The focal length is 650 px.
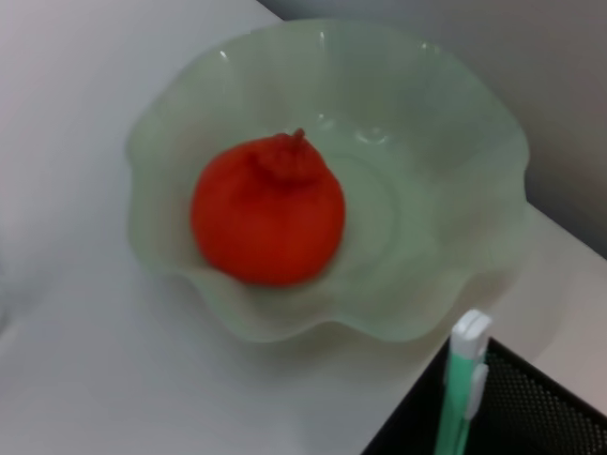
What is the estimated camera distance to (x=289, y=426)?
32.9cm

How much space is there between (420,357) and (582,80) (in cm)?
17.3

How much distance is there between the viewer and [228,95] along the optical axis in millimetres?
397

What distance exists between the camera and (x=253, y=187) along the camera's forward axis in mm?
335

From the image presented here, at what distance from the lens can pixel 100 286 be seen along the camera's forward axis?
371 millimetres

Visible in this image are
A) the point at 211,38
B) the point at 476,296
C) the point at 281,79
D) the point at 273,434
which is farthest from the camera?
the point at 211,38

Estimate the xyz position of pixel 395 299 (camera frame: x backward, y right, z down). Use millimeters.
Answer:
(-358, 51, 40)

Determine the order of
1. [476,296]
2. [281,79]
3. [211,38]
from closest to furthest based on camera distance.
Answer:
[476,296] < [281,79] < [211,38]

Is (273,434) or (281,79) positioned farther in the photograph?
(281,79)

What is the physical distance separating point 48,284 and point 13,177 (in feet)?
0.273

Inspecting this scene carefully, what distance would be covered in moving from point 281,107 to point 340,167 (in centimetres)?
5.4

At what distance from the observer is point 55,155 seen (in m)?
0.421

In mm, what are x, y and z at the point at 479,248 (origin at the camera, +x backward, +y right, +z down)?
(-343, 93, 11)

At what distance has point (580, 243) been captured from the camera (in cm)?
38.7

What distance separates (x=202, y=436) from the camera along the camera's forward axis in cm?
32.7

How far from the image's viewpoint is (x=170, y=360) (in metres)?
0.348

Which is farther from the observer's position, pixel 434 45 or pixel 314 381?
pixel 434 45

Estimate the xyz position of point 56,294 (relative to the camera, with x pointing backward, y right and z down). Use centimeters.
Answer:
(-36.9, -13.7, 3.8)

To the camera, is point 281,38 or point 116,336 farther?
point 281,38

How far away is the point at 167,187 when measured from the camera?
360 mm

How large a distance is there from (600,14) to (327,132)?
0.175 meters

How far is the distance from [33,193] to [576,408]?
0.326 m

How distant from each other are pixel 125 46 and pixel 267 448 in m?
0.303
